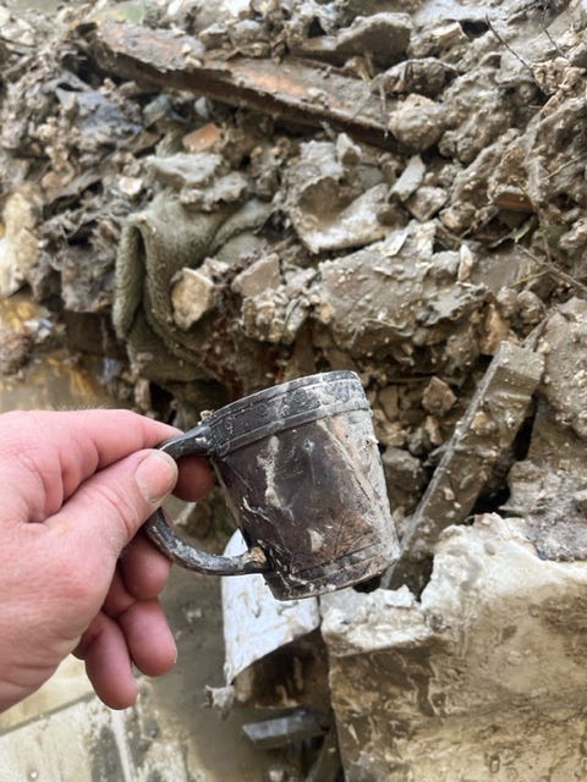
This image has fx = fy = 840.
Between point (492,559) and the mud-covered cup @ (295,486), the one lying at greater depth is point (492,559).
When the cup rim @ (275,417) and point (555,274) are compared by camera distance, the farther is point (555,274).
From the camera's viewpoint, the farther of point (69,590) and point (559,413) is point (559,413).
